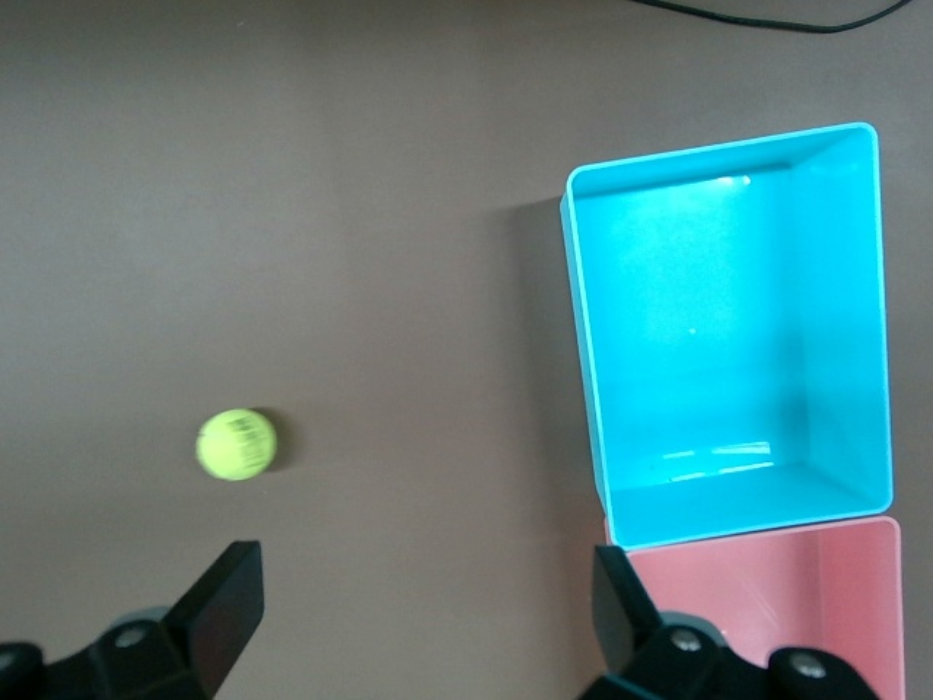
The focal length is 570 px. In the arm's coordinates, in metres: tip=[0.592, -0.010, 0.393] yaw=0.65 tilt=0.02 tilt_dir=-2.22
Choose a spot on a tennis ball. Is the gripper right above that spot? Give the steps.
Tennis ball: pixel (238, 438)
Going straight down, the gripper lands at: (462, 364)
Offset right in the image ≈ -0.209 m
Offset up in the image ≈ -0.061 m
Image right, in the arm's axes = (cos(yaw), sin(yaw)) = (cos(0.65), sin(0.65)) = (0.796, 0.605)
Image up, in the arm's axes = (-sin(yaw), cos(yaw)) = (-0.605, 0.796)
Move = offset right × image right + offset up × image up = -0.209 × (0.796, 0.605) + (-0.061) × (-0.605, 0.796) = (-0.129, -0.175) m
Target = tip + move = (0.592, -0.010) + (-0.129, -0.175) = (0.463, -0.185) m
Distance to move = √((-0.129)² + (-0.175)²) = 0.217 m
Lined up (within 0.02 m)? 0.217 ≥ 0.02, so no
